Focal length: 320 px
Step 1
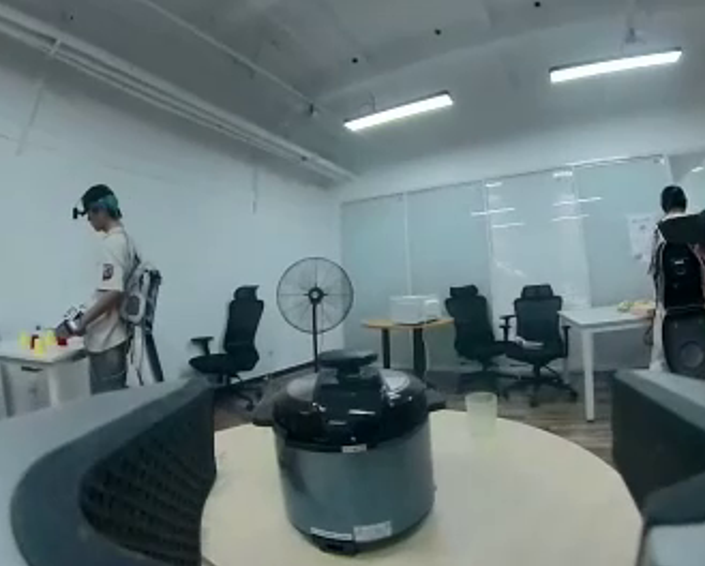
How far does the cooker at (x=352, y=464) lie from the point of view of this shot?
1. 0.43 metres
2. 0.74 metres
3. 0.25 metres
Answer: 1. 0.43 metres
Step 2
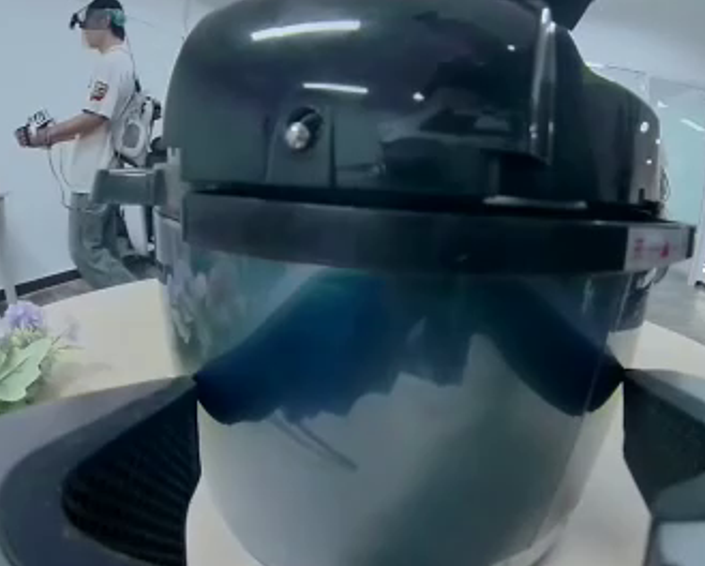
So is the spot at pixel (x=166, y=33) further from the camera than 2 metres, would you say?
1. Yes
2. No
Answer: 1. Yes
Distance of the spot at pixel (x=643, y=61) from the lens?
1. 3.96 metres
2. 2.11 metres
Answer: 2. 2.11 metres
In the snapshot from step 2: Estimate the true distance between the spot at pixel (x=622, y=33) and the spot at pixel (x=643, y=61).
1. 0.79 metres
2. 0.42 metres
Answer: 2. 0.42 metres
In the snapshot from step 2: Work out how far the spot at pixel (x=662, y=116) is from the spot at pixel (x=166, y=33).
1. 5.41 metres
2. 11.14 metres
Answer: 1. 5.41 metres
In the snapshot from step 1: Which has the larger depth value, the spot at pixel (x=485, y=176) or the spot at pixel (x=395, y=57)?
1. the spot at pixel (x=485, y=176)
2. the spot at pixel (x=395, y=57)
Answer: 1. the spot at pixel (x=485, y=176)
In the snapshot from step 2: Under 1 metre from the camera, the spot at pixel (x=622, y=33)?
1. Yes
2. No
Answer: 2. No
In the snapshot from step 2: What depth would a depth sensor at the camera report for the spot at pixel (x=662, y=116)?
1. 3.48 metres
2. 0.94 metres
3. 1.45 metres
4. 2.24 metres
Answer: 4. 2.24 metres
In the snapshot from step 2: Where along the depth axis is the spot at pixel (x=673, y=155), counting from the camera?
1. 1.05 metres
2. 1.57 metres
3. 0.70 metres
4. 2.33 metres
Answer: 4. 2.33 metres
